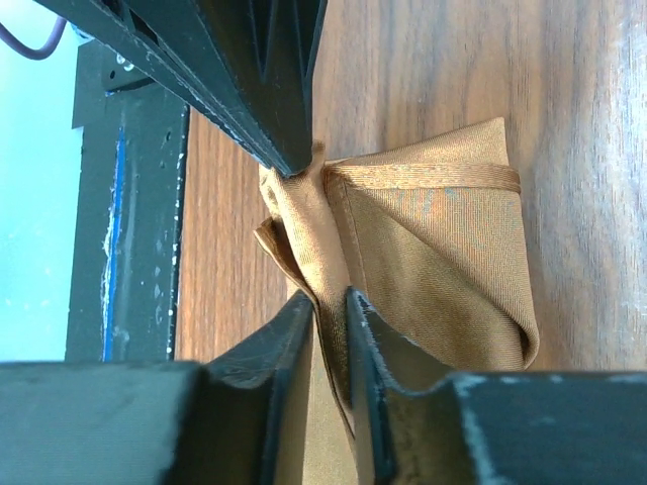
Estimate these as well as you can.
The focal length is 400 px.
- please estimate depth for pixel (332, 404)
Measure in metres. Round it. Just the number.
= 0.18
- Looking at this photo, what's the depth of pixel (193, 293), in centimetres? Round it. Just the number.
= 23
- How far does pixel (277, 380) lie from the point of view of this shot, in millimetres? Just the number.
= 65
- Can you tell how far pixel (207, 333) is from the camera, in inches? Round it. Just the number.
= 9
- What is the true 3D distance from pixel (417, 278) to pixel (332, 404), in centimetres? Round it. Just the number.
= 7
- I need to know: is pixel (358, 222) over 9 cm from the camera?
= yes
